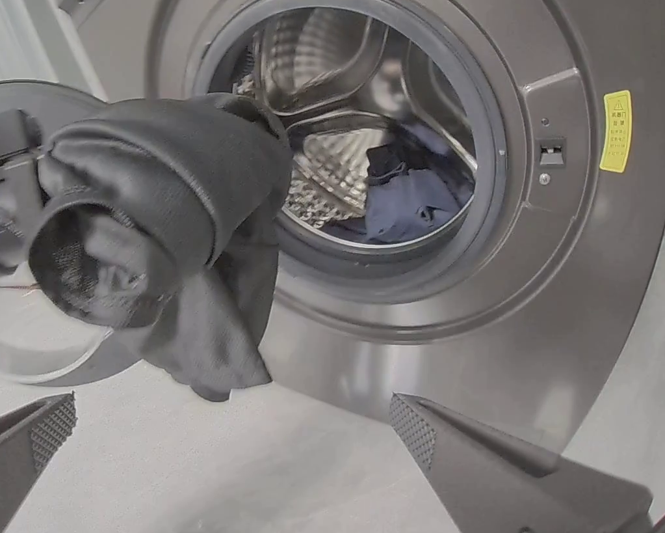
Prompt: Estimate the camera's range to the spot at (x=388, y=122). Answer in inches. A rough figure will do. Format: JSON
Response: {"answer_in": 22}

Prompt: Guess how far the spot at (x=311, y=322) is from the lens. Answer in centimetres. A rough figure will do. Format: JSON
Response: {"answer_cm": 47}

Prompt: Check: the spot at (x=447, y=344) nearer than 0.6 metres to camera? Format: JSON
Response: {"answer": true}

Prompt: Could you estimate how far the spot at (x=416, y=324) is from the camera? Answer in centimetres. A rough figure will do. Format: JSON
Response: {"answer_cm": 39}

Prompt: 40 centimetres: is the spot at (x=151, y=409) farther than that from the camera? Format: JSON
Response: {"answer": true}

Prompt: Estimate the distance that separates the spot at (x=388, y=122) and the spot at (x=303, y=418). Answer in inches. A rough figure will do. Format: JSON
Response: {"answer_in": 21}

